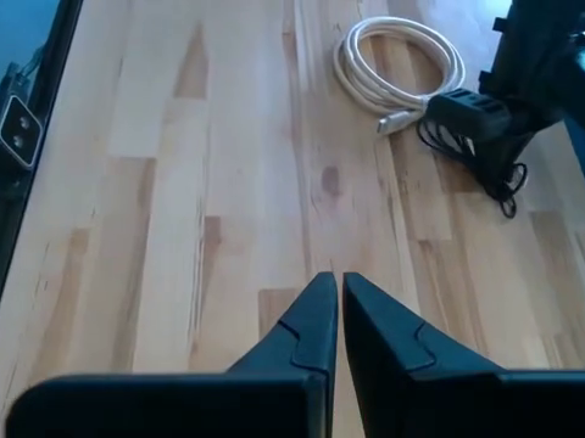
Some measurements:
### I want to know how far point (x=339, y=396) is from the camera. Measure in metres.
about 0.289 m

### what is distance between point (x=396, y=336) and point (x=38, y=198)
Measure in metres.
about 0.344 m

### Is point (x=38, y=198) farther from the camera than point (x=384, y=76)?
no

